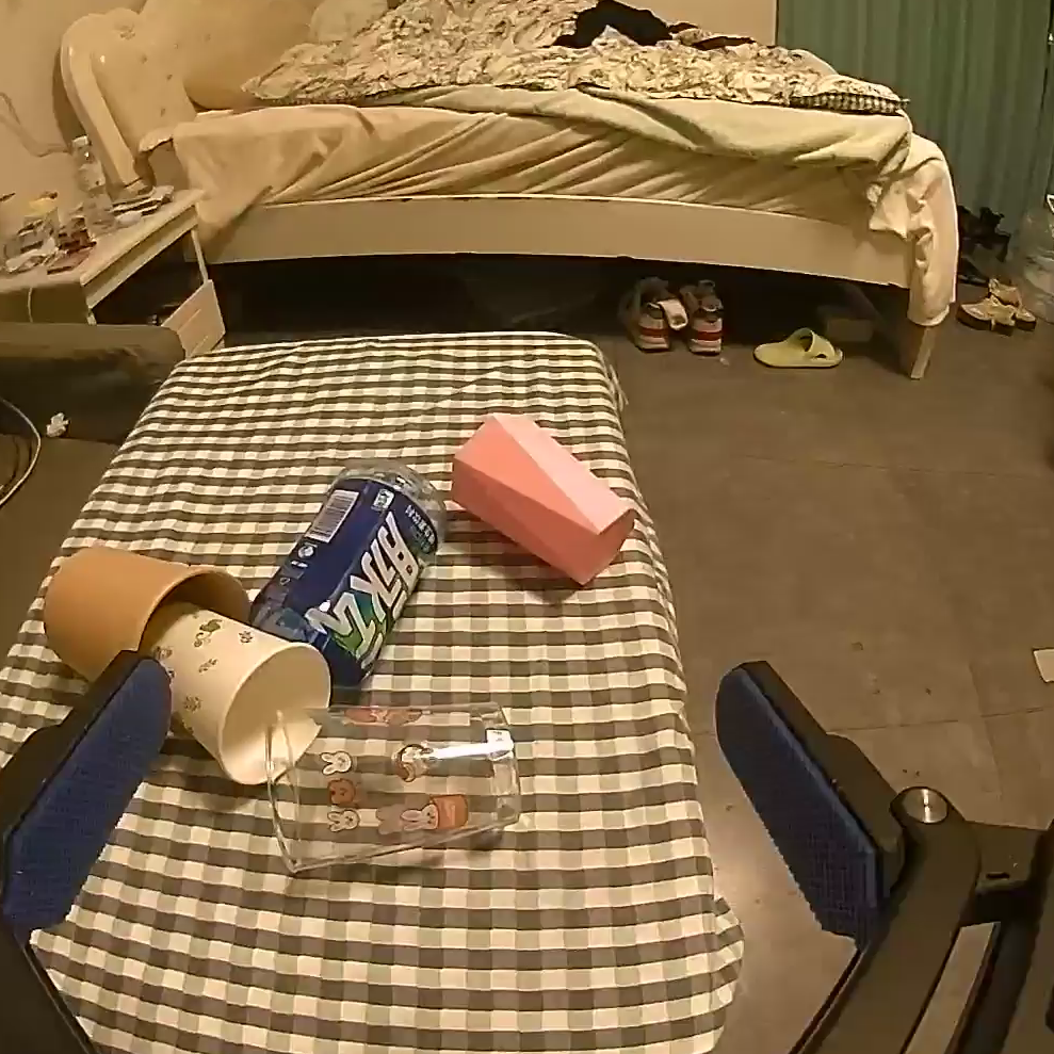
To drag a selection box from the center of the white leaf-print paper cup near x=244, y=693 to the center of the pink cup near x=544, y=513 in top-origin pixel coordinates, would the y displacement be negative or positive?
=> negative
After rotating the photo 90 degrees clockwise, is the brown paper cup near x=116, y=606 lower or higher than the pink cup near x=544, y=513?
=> higher
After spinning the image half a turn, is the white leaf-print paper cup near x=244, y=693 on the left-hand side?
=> no
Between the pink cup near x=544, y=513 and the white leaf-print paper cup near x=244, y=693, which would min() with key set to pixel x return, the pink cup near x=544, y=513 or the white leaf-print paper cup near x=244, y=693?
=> the white leaf-print paper cup
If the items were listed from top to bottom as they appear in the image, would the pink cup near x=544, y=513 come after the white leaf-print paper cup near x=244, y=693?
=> no
